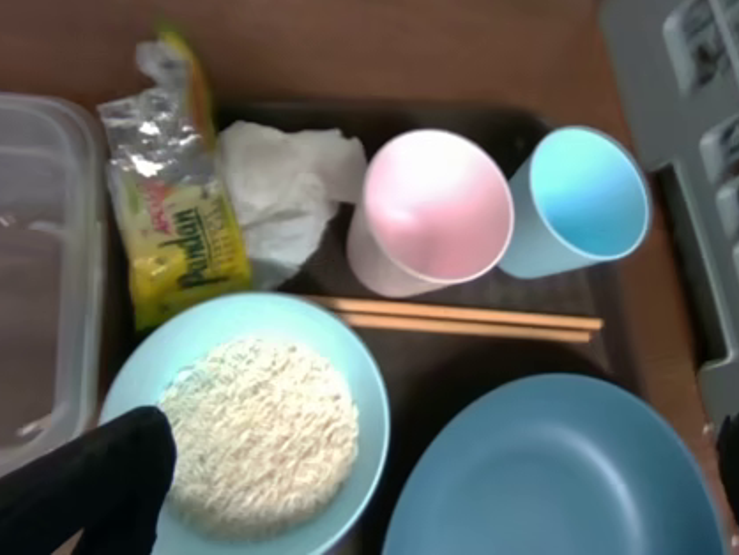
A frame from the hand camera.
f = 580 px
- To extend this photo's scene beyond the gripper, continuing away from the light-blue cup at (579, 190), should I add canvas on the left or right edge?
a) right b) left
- b
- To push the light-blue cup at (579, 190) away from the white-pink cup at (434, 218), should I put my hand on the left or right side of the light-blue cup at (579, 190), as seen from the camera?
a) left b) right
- a
